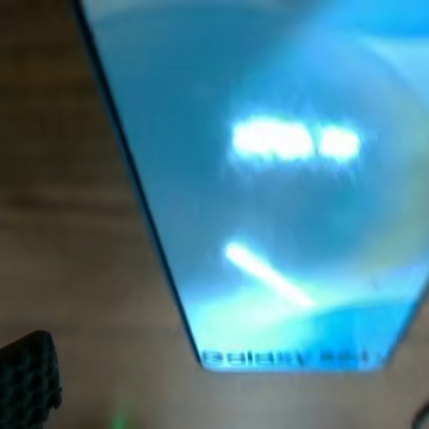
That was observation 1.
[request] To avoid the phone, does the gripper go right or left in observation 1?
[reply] Left
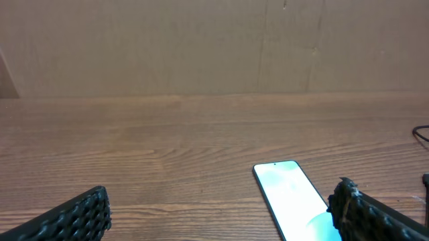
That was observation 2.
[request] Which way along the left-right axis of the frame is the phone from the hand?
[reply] Right
